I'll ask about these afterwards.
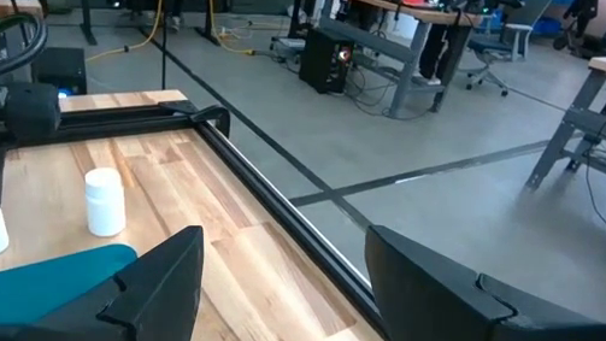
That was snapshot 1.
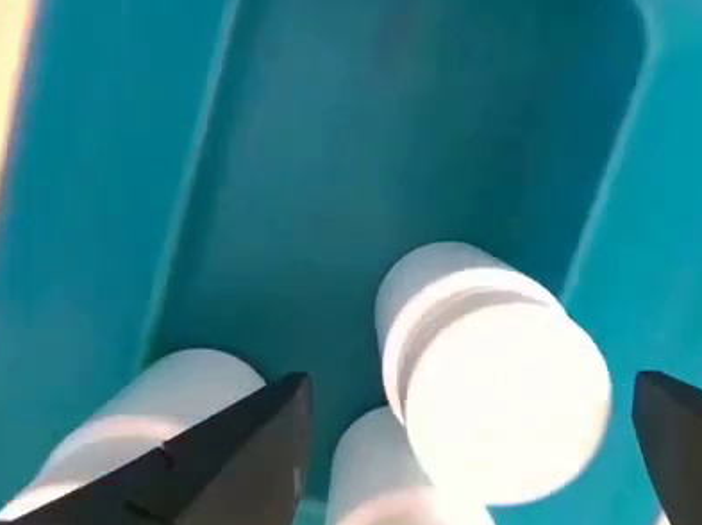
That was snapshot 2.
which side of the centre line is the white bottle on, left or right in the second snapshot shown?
right
